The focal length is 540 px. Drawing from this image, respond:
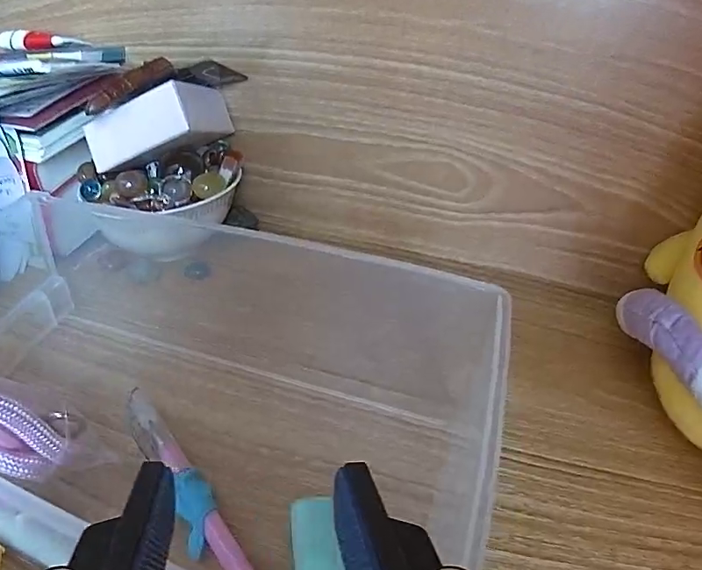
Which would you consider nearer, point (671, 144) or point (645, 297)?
point (645, 297)

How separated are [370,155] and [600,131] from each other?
15.4 cm

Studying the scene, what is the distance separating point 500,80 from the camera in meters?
0.311

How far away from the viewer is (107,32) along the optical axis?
34.6cm

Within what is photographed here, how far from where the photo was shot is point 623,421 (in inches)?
10.67

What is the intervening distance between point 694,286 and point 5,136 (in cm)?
39.6

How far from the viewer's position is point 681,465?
24.7 cm

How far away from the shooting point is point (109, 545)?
76 mm

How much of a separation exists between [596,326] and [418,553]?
0.968 feet

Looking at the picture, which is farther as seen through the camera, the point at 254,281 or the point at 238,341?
the point at 238,341

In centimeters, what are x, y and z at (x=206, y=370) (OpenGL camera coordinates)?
(-7.4, -4.4, -27.0)

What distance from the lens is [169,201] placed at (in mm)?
308

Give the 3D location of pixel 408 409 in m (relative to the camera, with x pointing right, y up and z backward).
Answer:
(0.029, -0.060, -0.263)

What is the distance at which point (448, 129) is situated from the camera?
337 millimetres

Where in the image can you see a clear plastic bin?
(497, 380)

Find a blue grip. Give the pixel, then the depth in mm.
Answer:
(204, 511), 190 mm

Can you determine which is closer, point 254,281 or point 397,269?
point 397,269

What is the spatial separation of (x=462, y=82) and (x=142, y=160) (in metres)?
0.205

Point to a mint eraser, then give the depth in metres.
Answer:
(318, 559), 0.178 metres

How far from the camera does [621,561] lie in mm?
201
